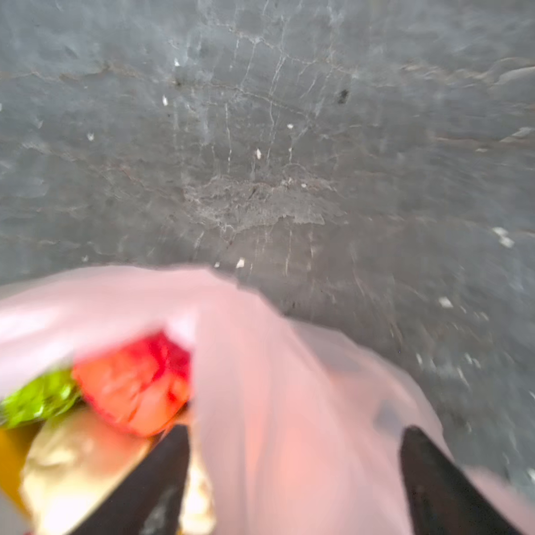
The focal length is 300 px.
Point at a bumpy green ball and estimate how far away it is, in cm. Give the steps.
Position in the image: (49, 394)
Endpoints: (18, 390), (34, 421)
Apparent span = √((34 - 18)² + (421 - 390)²) = 35 px
Actual span ≈ 1.9 cm
Depth = focal length · actual span / apparent span = 300 · 1.9 / 35 = 16.3 cm
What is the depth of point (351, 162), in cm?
19.7
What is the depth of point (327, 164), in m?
0.198
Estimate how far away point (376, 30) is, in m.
0.192
